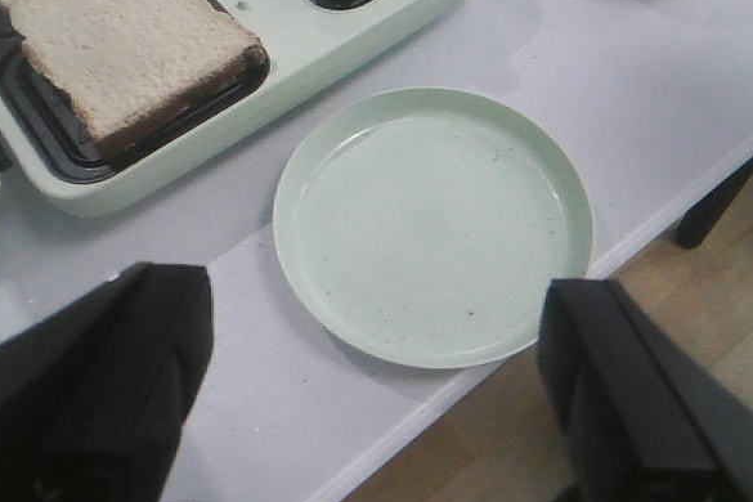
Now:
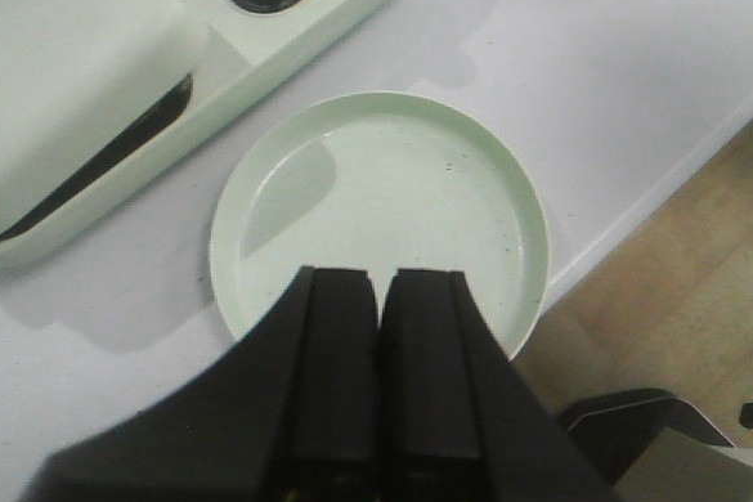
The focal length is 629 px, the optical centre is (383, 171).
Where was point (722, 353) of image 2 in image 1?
hidden
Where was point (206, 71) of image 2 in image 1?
[282, 55]
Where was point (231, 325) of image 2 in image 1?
[290, 279]
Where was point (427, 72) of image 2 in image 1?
[477, 80]
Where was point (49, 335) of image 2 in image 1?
hidden
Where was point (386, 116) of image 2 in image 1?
[439, 112]
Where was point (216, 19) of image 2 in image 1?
[294, 13]
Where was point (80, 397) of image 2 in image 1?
hidden
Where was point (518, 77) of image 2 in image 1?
[561, 87]
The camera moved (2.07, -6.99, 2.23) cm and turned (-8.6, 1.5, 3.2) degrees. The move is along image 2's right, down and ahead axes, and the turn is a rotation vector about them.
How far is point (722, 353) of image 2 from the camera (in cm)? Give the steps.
Match in image 1: hidden, so can't triangulate
Estimated depth ≈ 108.6 cm
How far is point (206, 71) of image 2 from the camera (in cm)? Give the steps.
Match in image 1: (282, 55)
Lens distortion: small
Without the rotation = (282, 55) rotated by (8.6, -1.5, -3.2) degrees = (251, -40)
Disparity in y = -40 - 71 = -111 px
Pixels from centre = -40 - 171 = -211 px
Depth = (focal length · move down - pixels from centre · move ahead) / disparity = (629 · (-6.99) - (-211) · 2.23) / (-111) = (-4396.71 - (-470.53)) / (-111) = -3926.18 / (-111) = 35.4 cm
